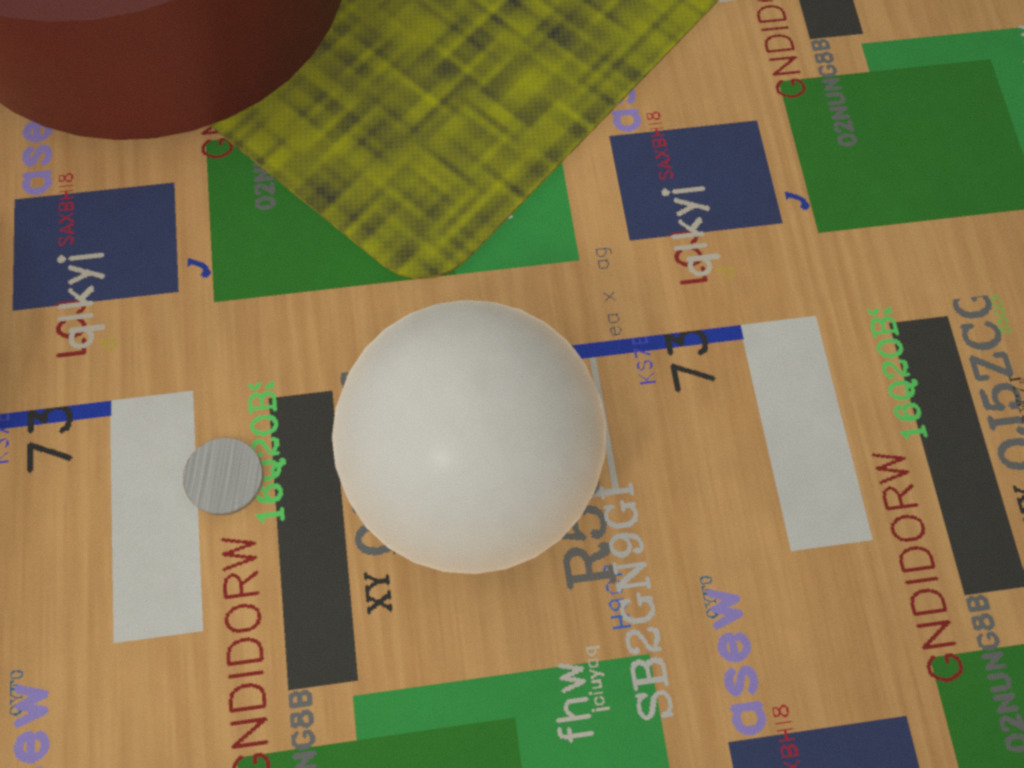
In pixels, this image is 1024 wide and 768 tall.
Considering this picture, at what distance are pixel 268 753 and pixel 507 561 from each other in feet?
0.234

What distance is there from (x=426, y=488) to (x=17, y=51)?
148 millimetres

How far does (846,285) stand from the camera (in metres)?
0.280

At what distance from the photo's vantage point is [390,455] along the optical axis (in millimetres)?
208

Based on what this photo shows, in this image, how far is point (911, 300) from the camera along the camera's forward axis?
0.279 metres

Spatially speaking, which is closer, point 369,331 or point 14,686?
point 14,686

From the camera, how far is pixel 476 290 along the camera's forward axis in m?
0.277

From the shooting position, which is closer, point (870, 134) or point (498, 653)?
point (498, 653)

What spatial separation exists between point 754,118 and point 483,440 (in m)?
0.143

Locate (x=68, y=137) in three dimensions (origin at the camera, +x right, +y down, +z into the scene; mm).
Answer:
(-118, -66, 289)

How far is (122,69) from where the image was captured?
26.0 cm

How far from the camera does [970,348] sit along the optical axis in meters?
0.275

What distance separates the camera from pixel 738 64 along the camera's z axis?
30.2 cm

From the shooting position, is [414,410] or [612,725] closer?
[414,410]

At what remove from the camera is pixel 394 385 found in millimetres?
210

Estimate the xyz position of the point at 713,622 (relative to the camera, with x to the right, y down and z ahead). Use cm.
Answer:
(4.6, 5.5, 25.0)

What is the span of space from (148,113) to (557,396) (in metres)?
0.141

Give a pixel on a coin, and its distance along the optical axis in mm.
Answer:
(223,476), 256 mm
